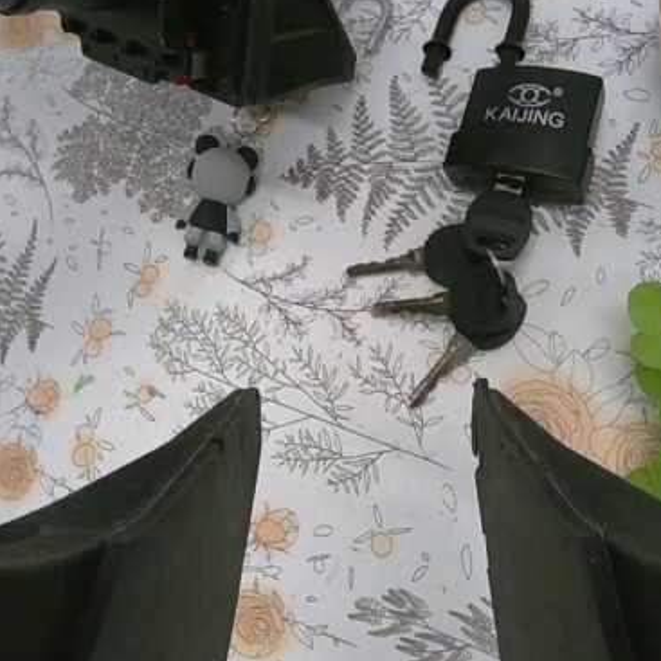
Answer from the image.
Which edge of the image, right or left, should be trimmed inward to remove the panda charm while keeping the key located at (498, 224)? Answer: Left.
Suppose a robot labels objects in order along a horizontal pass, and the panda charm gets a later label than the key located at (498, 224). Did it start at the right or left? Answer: Right.
